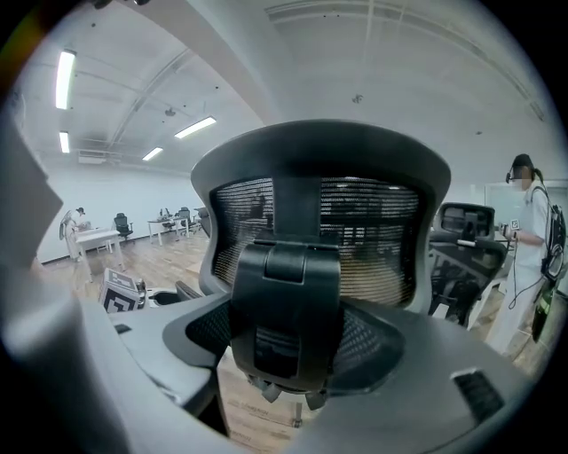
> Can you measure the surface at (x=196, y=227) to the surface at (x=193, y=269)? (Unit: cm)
approximately 564.1 centimeters
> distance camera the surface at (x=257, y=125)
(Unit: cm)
approximately 314.4 centimeters
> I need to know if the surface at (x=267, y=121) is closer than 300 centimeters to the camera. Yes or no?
yes
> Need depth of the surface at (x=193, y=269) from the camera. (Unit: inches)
approximately 26.0 inches
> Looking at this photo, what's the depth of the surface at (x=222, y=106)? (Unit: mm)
approximately 2225 millimeters
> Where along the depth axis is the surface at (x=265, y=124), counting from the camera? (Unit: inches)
approximately 54.5 inches
